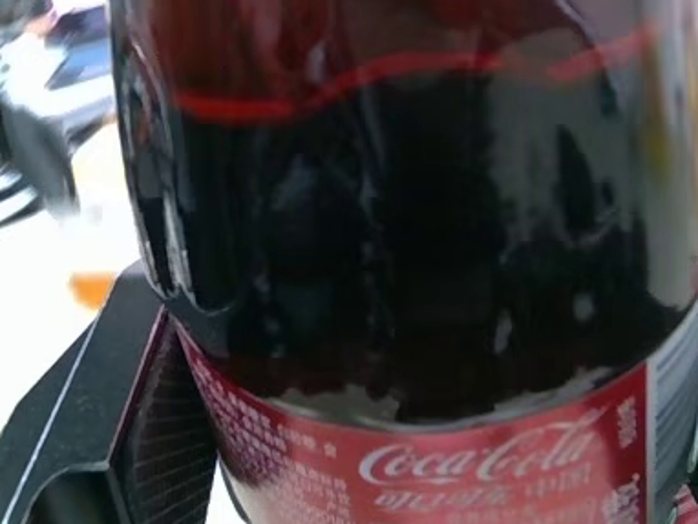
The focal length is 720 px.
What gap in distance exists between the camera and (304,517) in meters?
0.065

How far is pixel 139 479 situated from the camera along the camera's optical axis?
2.40 inches

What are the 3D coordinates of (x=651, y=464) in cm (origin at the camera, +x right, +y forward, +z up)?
(2.6, 6.5, -1.8)

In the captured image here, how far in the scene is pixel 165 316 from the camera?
0.236 ft

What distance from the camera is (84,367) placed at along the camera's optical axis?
0.065m

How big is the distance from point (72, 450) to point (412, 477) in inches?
1.07

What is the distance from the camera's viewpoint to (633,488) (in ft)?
0.211

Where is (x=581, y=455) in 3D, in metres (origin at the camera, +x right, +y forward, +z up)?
(0.019, 0.059, -0.015)

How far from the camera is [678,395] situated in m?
0.064

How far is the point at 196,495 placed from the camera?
7.2cm

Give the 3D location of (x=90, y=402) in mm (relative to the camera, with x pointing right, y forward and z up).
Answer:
(-22, 62, -12)

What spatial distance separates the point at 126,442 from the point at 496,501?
0.099 ft

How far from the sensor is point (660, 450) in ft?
0.213

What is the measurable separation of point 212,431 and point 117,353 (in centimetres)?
1.2

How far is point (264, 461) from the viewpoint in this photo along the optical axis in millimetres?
64

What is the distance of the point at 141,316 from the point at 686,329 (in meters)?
0.050
